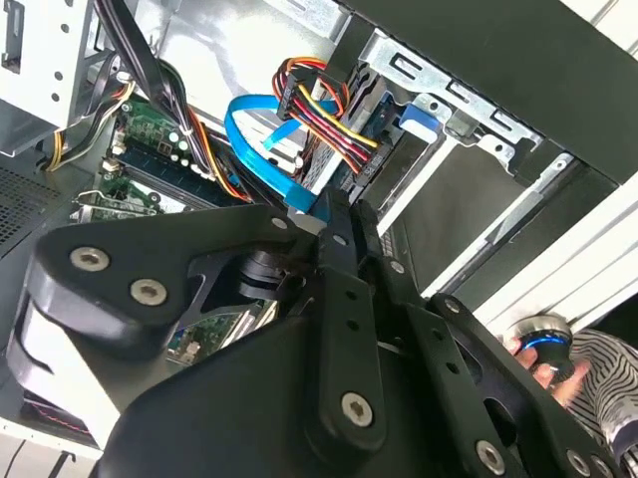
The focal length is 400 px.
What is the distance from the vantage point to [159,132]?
1.092 ft

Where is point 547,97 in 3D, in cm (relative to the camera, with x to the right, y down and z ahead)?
(8.6, -5.2, 14.6)

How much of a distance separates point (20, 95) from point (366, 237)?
16.1 centimetres

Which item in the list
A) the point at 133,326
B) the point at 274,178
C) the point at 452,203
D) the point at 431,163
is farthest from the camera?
the point at 452,203

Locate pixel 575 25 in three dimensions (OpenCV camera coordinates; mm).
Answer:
(88, -72, 133)

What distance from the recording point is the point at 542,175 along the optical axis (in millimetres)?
173

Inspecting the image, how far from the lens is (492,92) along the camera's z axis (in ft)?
0.481

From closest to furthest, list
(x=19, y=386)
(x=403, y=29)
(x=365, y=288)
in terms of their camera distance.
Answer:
(x=365, y=288) < (x=403, y=29) < (x=19, y=386)

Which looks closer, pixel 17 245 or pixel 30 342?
pixel 30 342

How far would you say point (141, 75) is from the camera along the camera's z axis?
0.680ft

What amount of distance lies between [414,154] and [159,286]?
14.3cm

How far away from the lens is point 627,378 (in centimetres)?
62.6

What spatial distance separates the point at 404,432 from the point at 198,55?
0.318m

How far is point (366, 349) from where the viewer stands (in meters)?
0.080

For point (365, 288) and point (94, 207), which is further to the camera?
point (94, 207)

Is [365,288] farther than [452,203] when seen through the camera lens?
No

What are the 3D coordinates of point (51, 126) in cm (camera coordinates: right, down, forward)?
(-15.2, -6.3, 22.3)

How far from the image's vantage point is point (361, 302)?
95 mm

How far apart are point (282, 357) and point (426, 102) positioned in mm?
130

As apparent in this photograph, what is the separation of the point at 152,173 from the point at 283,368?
0.289 m

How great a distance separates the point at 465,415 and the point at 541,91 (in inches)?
4.94

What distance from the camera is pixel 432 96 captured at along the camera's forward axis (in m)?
0.163

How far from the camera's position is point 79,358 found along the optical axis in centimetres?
6.6
